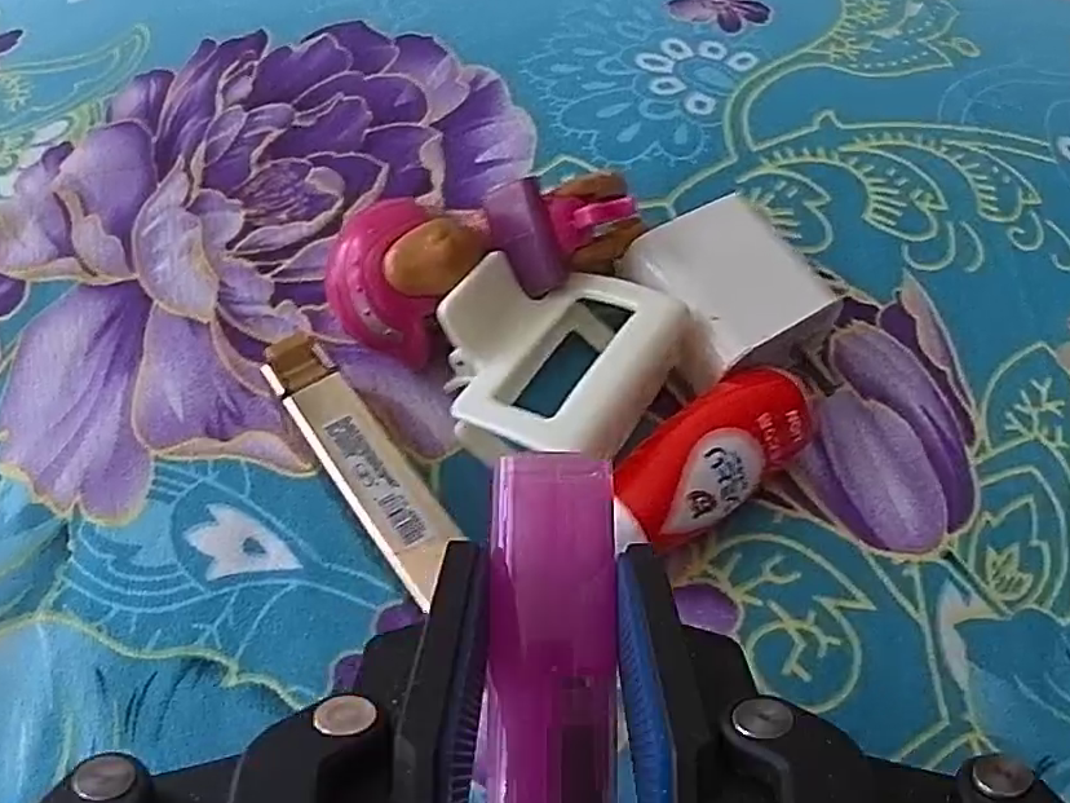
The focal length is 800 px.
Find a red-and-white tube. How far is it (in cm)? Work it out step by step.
Location: (697, 470)
Opposite edges: (671, 418), (739, 505)
Apparent size = √((739 − 671)² + (505 − 418)²) = 110 px
Actual size ≈ 2.5 cm
Distance = focal length × actual size ÷ apparent size = 800 × 2.5 ÷ 110 = 18.2 cm
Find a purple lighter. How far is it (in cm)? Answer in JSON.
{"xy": [553, 504], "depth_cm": 12.3}
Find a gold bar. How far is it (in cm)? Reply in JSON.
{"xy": [388, 498], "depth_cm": 16.1}
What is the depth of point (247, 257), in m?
0.226
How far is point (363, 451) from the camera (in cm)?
16.8
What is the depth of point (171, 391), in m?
0.200
